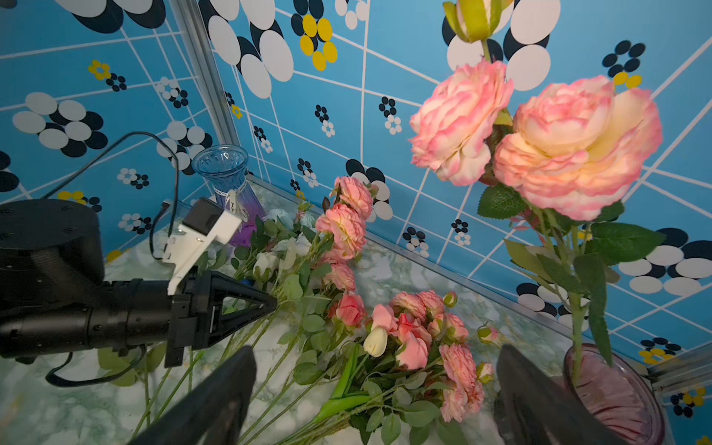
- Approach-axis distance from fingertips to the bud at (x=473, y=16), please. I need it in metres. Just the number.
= 0.112
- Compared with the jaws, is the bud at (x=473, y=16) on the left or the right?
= right
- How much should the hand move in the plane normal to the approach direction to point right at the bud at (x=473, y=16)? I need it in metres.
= 0.057 to the right, 0.120 up
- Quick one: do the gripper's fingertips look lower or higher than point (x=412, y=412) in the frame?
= higher
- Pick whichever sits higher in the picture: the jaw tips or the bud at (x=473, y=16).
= the bud at (x=473, y=16)
